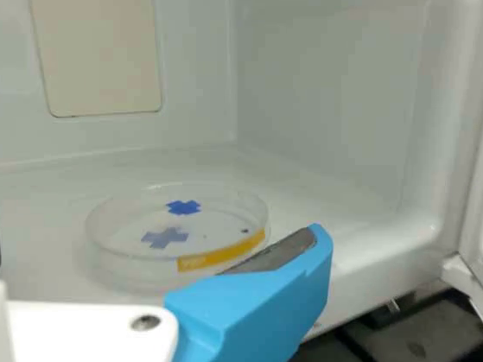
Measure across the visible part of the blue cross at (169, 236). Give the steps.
Physical size ≈ 2.4 cm
Edges: (149, 241), (188, 233)
Size in pixels = √((188 - 149)² + (241 - 233)²) = 40 px
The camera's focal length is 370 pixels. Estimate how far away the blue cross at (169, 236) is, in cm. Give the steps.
Distance from the camera = focal length × physical size / size in pixels = 370 × 2.4 / 40 = 22.2 cm
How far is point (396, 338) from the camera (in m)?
0.225
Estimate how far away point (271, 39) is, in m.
0.373
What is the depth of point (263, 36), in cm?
38.3
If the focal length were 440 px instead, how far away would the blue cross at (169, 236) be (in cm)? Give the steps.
Distance from the camera = focal length × physical size / size in pixels = 440 × 2.4 / 40 = 26.4 cm
